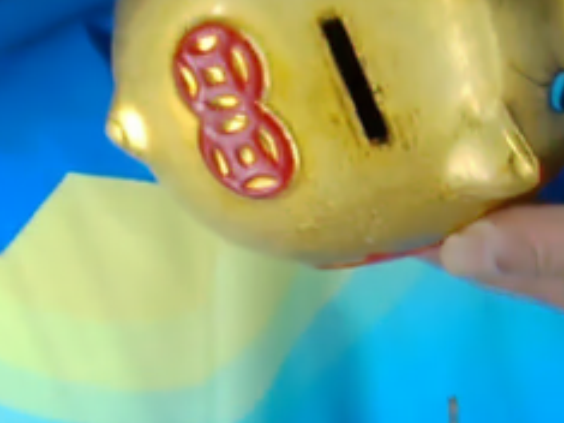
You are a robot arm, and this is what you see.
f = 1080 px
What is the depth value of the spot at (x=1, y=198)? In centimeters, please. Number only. 49.1
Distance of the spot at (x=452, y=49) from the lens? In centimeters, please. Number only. 26.9
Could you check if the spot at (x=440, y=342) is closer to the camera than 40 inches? Yes
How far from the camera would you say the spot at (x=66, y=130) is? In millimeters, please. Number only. 469
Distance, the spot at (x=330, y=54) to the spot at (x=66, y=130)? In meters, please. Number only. 0.215
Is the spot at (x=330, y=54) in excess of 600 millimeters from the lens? No
